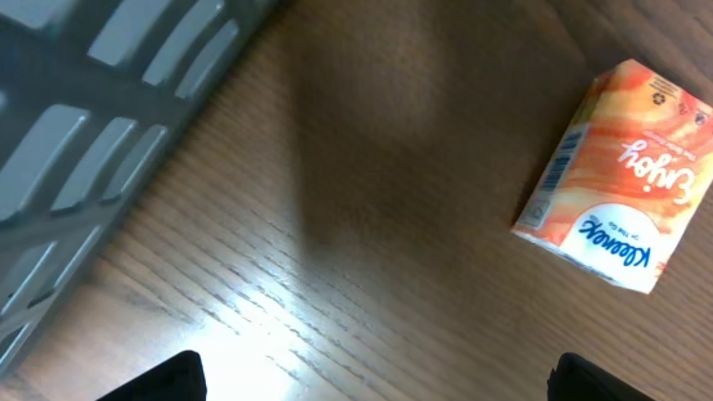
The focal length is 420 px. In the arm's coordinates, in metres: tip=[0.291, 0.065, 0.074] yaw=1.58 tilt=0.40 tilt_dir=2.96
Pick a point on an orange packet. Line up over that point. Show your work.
Orange packet: at (646, 143)
Going straight down, the gripper lands at: (355, 293)
Gap right in the image ≈ 0.106 m
Gap up in the image ≈ 0.063 m
Image right, in the arm's axes = (cos(yaw), sin(yaw)) = (cos(1.58), sin(1.58)) = (-0.009, 1.000)
Image up, in the arm's axes = (-sin(yaw), cos(yaw)) = (-1.000, -0.009)
Move = gap right * image right + gap up * image up = 0.106 * (-0.009, 1.000) + 0.063 * (-1.000, -0.009) = (-0.064, 0.105) m
New position = tip + move = (0.291, 0.065) + (-0.064, 0.105) = (0.227, 0.170) m
Length of the move = sqrt((-0.064)^2 + 0.105^2) = 0.123 m
Already lined up (within 0.02 m)? 0.123 >= 0.02, so no
